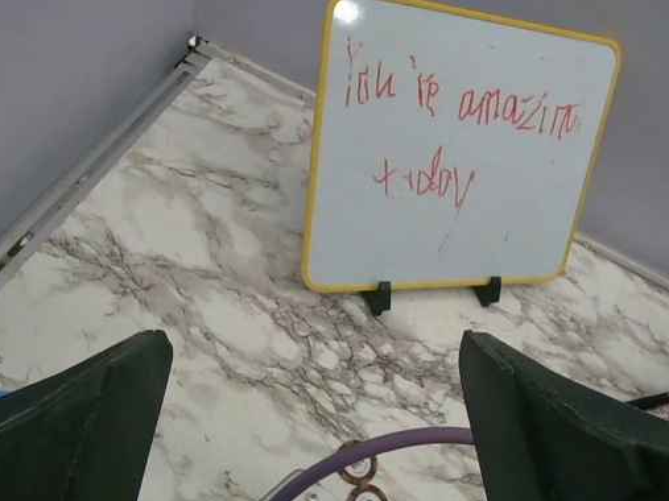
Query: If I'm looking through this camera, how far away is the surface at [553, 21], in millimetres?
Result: The depth is 580 millimetres.
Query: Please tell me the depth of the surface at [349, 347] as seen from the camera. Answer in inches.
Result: About 20.8 inches from the camera.
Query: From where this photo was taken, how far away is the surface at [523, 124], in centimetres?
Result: I'd say 55.5 centimetres.
